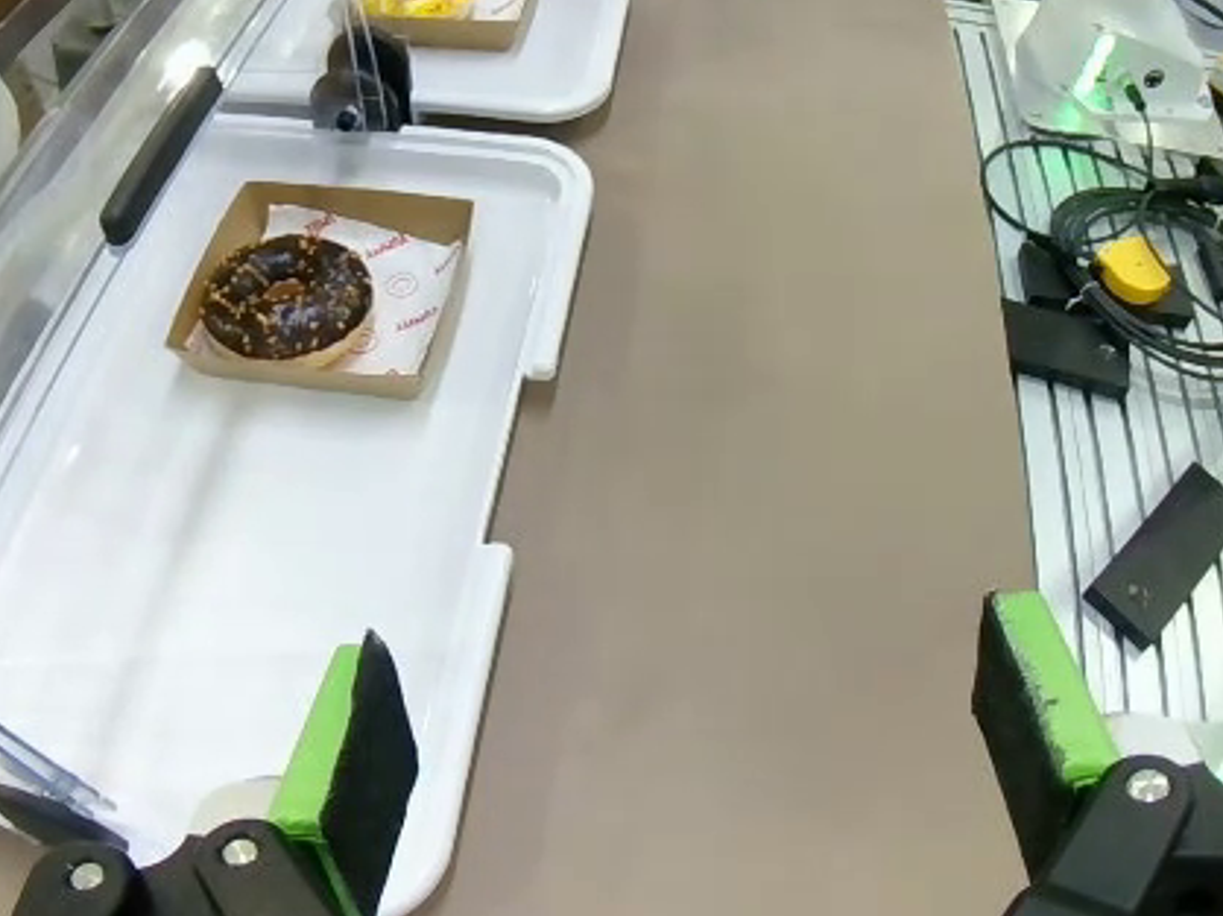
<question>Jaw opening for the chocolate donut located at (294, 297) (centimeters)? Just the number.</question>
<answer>9.0</answer>
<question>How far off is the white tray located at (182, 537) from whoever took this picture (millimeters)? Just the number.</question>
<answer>484</answer>
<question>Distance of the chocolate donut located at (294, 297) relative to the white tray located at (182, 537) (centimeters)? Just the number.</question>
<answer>14.2</answer>
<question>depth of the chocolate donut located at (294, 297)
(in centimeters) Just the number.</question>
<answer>55.1</answer>
